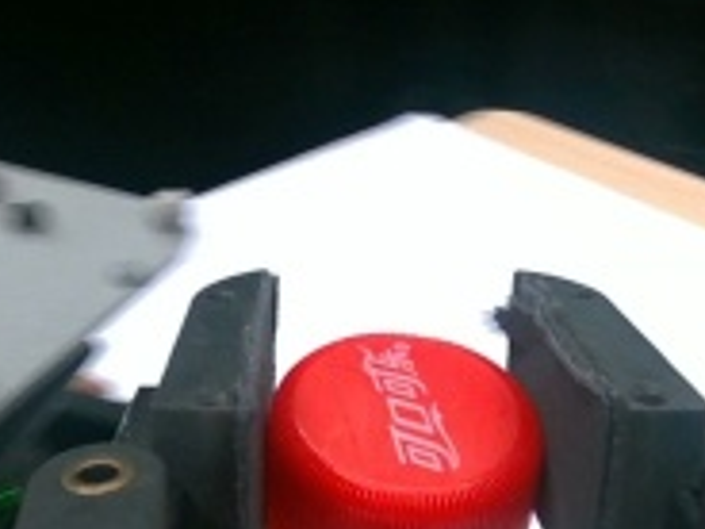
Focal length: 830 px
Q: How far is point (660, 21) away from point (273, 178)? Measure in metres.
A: approximately 1.26 m
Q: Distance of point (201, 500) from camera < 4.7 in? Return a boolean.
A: true
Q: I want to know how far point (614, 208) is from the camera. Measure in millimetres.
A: approximately 524 mm
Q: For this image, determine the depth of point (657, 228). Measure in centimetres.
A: approximately 51 cm
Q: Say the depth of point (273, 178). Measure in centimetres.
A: approximately 56 cm
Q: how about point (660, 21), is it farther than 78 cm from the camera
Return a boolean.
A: true
